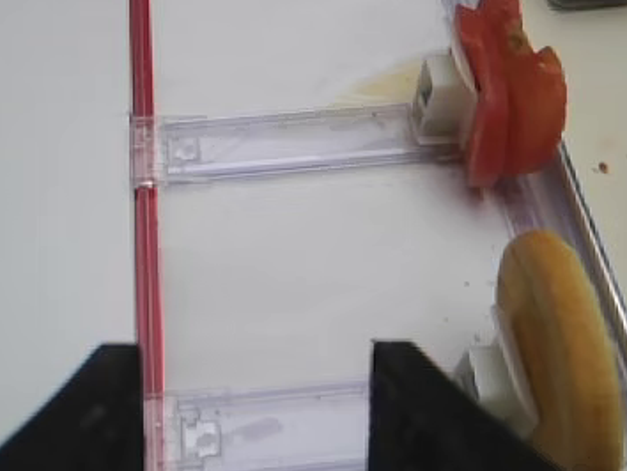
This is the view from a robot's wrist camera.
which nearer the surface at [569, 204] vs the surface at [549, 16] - The surface at [569, 204].
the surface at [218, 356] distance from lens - 35 cm.
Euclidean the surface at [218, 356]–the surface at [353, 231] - 8 cm.
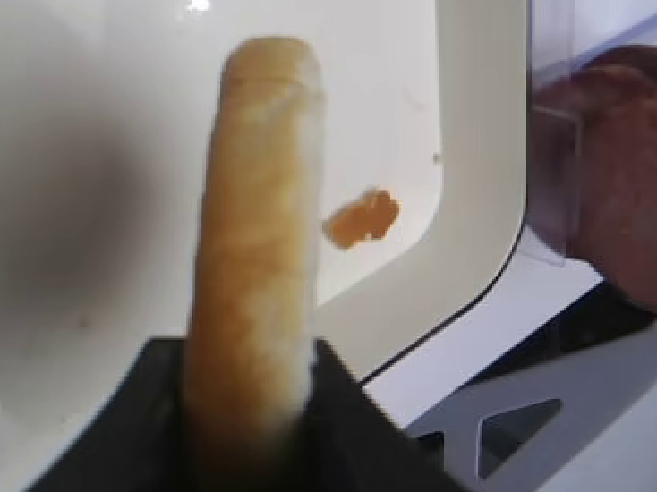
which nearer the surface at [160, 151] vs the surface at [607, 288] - The surface at [160, 151].
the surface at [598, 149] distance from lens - 26 cm.
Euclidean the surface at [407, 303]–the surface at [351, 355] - 3 cm.
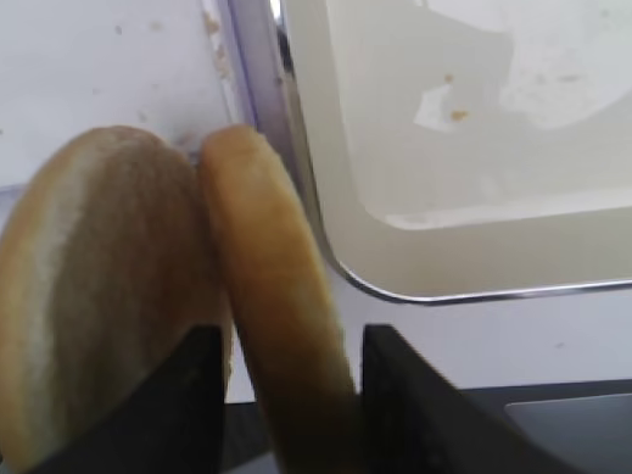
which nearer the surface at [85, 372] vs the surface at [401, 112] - The surface at [85, 372].
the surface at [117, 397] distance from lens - 12 cm.
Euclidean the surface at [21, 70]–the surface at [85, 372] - 10 cm.
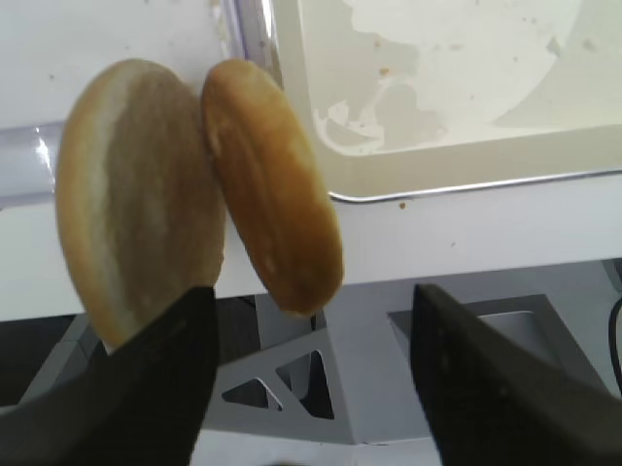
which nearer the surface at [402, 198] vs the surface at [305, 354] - The surface at [402, 198].
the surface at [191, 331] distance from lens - 10 cm.
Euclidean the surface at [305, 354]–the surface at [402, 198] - 28 cm.
